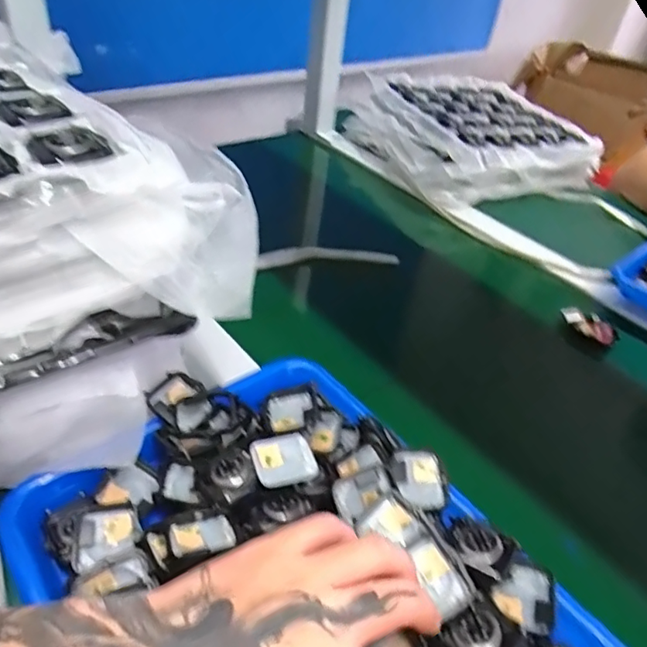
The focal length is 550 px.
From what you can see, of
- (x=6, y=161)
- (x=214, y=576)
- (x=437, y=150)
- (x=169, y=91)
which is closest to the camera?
(x=214, y=576)

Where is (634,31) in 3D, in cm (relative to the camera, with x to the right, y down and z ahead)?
(120.0, -112.9, 212.2)

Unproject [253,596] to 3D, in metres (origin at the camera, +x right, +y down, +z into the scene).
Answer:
(-0.029, 0.112, 0.225)

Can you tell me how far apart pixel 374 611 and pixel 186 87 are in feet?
4.556

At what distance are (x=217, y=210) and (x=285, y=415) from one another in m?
0.152

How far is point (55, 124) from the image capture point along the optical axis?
0.321 m

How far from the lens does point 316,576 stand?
232mm

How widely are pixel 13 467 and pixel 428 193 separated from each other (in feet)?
1.957

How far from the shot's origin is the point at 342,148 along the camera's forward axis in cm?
87.2

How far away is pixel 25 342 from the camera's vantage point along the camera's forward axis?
0.309 m

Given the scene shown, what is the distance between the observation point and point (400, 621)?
0.235 metres

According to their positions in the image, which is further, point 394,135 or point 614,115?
point 614,115

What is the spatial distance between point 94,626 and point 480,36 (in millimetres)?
2107

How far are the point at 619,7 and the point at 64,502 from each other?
2477mm

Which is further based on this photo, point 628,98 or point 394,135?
point 628,98

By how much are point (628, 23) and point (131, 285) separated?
2439mm

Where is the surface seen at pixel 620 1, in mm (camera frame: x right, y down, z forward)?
(1097, -1189, 2030)

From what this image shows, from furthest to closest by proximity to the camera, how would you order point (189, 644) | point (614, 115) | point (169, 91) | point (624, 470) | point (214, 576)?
point (614, 115) > point (169, 91) > point (624, 470) > point (214, 576) > point (189, 644)

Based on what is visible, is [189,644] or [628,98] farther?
[628,98]

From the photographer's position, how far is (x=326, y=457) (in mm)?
381

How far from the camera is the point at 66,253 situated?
30.4 cm

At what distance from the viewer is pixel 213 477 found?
35.0 cm

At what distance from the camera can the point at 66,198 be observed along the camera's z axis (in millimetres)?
290
